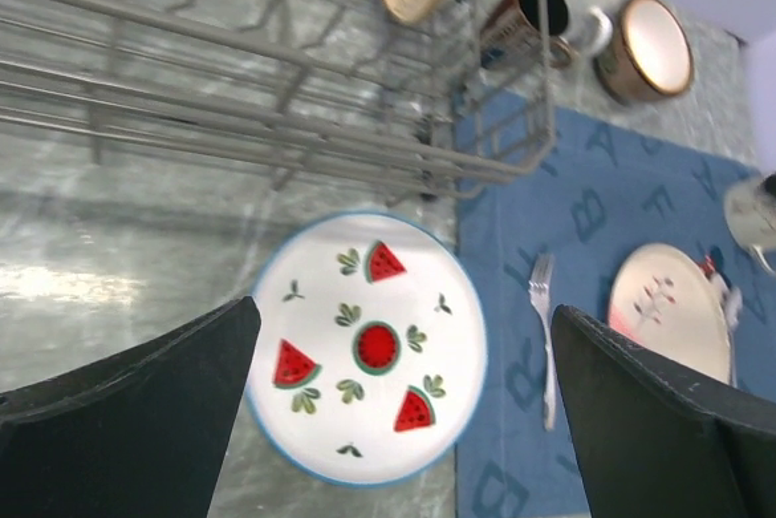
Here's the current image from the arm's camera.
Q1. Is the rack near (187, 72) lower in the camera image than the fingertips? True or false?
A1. False

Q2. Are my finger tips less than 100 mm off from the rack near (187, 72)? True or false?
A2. False

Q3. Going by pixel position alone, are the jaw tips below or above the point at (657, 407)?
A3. Above

